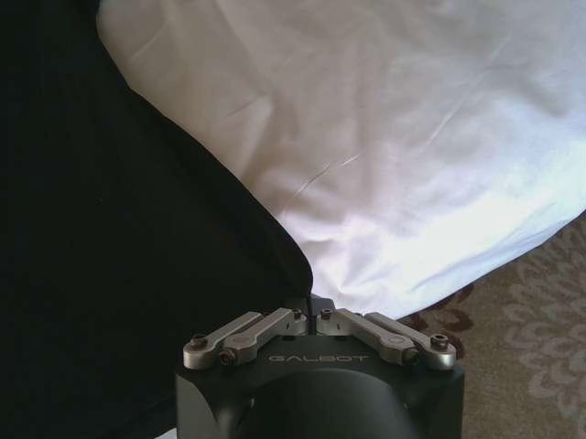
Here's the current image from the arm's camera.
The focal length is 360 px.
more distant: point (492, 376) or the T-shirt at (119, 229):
Point (492, 376)
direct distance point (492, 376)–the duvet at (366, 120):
0.866 m
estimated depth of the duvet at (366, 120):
0.295 m
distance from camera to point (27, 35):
0.335 m
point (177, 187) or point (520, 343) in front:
Point (177, 187)
